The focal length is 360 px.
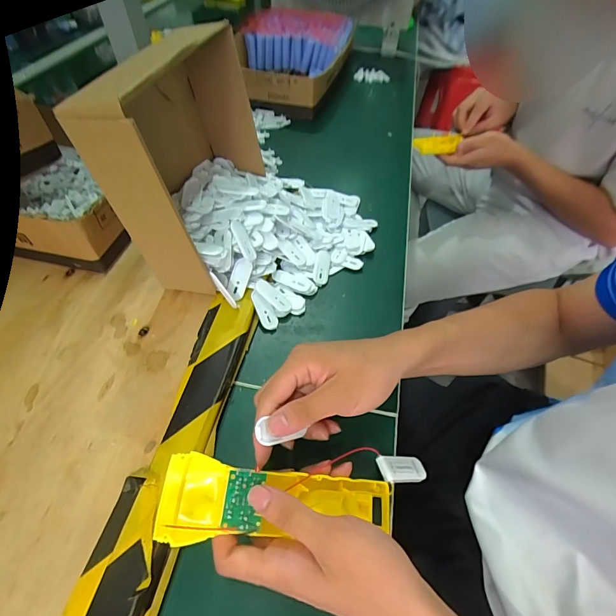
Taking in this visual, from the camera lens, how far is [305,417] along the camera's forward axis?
26.3cm

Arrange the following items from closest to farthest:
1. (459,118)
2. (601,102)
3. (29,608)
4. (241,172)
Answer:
(29,608)
(241,172)
(601,102)
(459,118)

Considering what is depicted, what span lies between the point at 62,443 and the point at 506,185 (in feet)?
2.930

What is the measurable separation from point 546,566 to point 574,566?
0.74 inches

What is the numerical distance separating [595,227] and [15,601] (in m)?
0.881

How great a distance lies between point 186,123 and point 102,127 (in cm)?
19.2

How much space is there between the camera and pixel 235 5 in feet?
4.071

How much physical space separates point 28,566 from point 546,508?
1.293 feet

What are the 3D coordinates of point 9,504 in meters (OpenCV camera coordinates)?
(-0.228, 0.150, 0.278)

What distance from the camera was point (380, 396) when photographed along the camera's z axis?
0.279m

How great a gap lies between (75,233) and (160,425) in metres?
0.223

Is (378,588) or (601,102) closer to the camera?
(378,588)

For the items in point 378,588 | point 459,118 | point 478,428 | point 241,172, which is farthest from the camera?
point 459,118

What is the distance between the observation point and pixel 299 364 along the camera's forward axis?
0.274 meters

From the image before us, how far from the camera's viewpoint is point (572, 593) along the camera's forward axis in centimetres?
27.4

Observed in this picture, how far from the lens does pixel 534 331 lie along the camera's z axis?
0.369 metres

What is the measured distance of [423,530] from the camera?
37.8cm

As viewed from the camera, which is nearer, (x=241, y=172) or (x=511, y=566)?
(x=511, y=566)

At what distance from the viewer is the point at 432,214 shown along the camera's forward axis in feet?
3.217

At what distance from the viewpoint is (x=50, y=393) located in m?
0.333

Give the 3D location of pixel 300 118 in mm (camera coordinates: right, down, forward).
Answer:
(-16, -370, 708)

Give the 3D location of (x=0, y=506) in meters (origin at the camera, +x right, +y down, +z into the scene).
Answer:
(-0.235, 0.152, 0.277)

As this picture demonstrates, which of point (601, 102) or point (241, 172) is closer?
point (241, 172)
